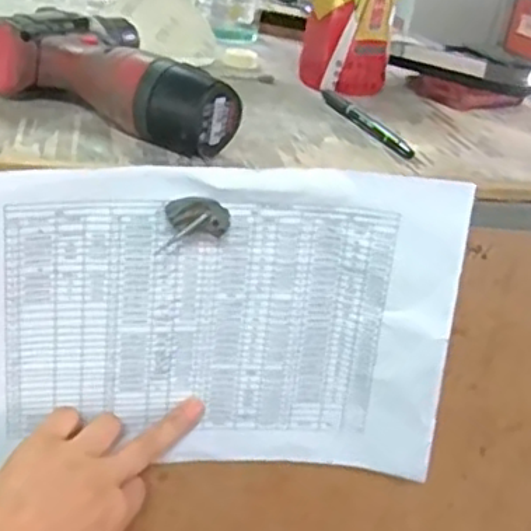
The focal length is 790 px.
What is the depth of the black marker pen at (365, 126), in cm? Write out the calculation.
Opposite edges: (321, 91), (414, 157)
Actual span across the line of sight ≈ 8.6 cm
Span in the image = √((414 - 321)² + (157 - 91)²) = 114 px
Depth = focal length · actual span / span in the image = 790 · 8.6 / 114 = 59.6 cm
